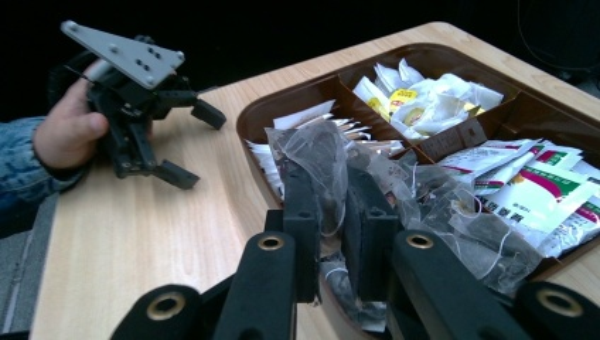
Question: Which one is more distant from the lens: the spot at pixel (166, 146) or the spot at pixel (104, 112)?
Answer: spot at pixel (166, 146)

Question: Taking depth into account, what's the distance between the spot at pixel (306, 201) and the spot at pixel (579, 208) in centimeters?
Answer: 23.6

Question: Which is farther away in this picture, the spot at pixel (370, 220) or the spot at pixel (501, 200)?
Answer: spot at pixel (501, 200)

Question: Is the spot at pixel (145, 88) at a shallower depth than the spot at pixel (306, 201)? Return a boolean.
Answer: false

